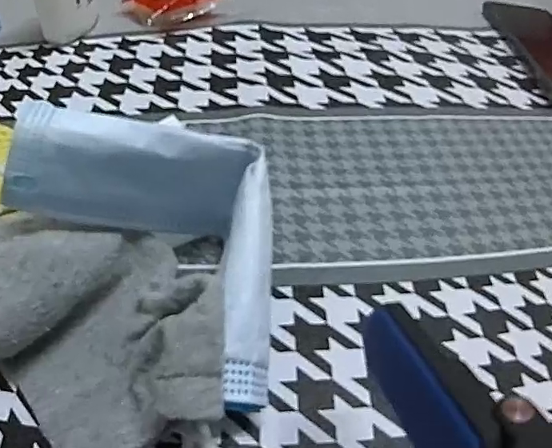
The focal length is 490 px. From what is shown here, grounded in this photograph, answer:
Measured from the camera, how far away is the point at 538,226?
0.208 meters

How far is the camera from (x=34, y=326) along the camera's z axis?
0.140 metres

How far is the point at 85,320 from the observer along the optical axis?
0.158m

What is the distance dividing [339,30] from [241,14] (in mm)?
82

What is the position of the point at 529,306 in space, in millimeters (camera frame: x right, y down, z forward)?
(104, 35, 178)

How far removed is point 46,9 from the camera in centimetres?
31.1

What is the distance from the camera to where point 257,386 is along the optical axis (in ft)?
0.440

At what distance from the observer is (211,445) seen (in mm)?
137

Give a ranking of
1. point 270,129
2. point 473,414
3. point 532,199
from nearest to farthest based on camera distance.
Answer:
point 473,414 → point 532,199 → point 270,129

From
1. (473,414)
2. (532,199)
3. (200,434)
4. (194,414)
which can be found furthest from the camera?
(532,199)

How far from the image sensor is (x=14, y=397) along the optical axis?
0.144 meters

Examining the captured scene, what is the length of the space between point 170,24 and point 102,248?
247 millimetres

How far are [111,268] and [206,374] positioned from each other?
7.1 cm

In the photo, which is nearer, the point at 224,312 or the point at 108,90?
the point at 224,312

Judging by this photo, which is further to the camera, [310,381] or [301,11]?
[301,11]

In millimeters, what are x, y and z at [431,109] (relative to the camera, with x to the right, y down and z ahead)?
(93, -63, 273)

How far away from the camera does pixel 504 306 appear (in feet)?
0.587

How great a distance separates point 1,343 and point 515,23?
0.407 m

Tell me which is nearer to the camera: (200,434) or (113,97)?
(200,434)

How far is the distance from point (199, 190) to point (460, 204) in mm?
123

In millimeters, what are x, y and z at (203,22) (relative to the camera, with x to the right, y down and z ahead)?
(-52, -155, 354)

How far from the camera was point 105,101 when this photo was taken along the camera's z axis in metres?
0.276
